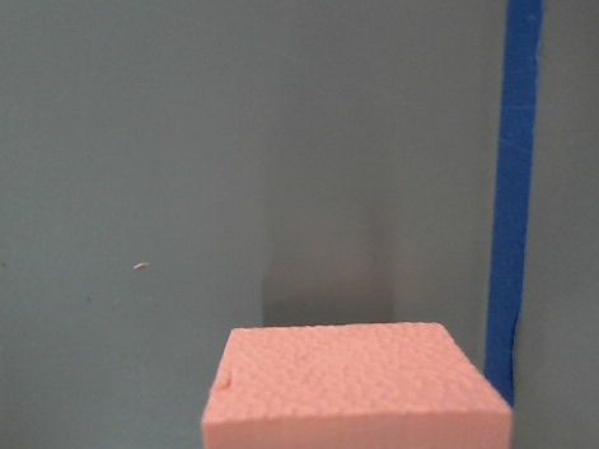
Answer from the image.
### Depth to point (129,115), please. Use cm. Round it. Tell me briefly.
Roughly 17 cm.

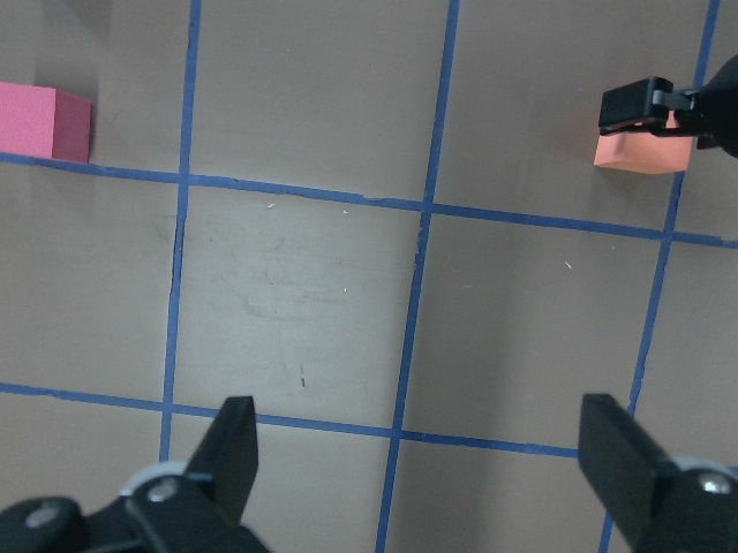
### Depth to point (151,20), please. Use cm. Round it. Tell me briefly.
Roughly 50 cm.

